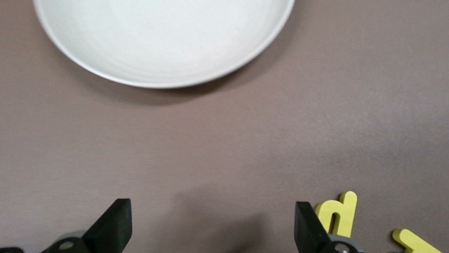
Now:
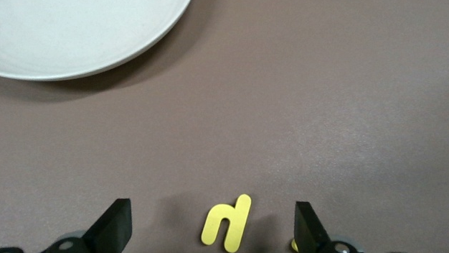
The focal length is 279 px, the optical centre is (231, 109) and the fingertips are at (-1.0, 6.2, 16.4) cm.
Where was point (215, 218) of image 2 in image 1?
[325, 212]
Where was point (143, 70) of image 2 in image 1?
[242, 73]
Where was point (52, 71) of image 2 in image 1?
[159, 76]
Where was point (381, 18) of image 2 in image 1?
out of view
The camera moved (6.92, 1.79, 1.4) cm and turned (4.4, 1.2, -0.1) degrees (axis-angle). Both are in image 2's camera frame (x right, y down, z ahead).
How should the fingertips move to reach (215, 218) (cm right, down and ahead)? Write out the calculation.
Match in image 1: (325, 212)
Lens distortion: small
Corrected for the turn = (325, 212) rotated by (-4.4, -1.2, 0.1) degrees = (321, 236)
Shift in x = 321 - 215 = 106 px
Pixels from centre = 321 - 231 = 90 px
Depth = (focal length * move right - pixels from centre * move ahead) / shift = (279 * 6.92 - 90 * 1.4) / 106 = (1930.68 - 126) / 106 = 1804.68 / 106 = 17.0 cm
Right of the camera = (x - centre x) * depth / focal length = (215 - 231) * 17.0 / 279 = -1.0 cm
Down from the camera = (y - centre y) * depth / focal length = (218 - 109) * 17.0 / 279 = 6.6 cm
From the fingertips = (right, down, depth) - fingertips = (-1.0, 6.6, 17.0) - (-1.0, 6.2, 16.4) = (0.0, 0.4, 0.6) cm
Between the fingers? maybe
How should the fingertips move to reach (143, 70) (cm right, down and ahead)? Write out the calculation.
Match in image 1: (242, 73)
Lens distortion: small
Corrected for the turn = (242, 73) rotated by (-4.4, -1.2, 0.1) degrees = (236, 95)
Shift in x = 236 - 143 = 93 px
Pixels from centre = 236 - 231 = 5 px
Depth = (focal length * move right - pixels from centre * move ahead) / shift = (279 * 6.92 - 5 * 1.4) / 93 = (1930.68 - 7) / 93 = 1923.68 / 93 = 20.7 cm
Right of the camera = (x - centre x) * depth / focal length = (143 - 231) * 20.7 / 279 = -6.5 cm
Down from the camera = (y - centre y) * depth / focal length = (70 - 109) * 20.7 / 279 = -2.9 cm
From the fingertips = (right, down, depth) - fingertips = (-6.5, -2.9, 20.7) - (-1.0, 6.2, 16.4) = (-5.5, -9.1, 4.3) cm
Between the fingers? no
